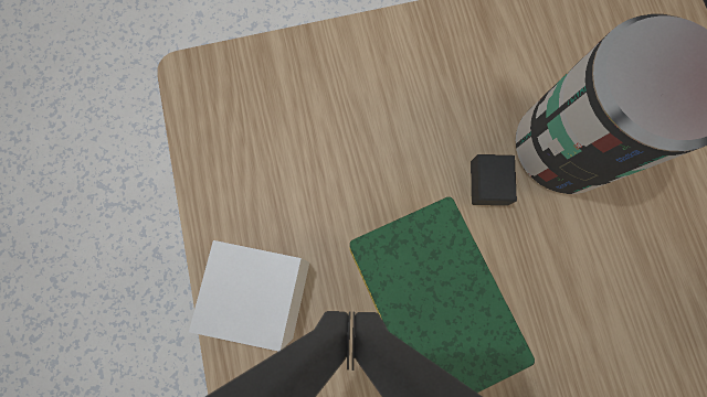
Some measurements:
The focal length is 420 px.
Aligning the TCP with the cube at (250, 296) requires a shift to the left.
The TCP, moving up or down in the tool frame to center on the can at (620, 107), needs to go 4 inches up.
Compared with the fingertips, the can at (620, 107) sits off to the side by 5 inches to the right.
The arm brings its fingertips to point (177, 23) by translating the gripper 5 inches to the left, 7 inches up and 7 inches forward.
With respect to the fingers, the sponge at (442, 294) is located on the right.
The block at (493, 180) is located 7 inches from the end effector's fingertips.
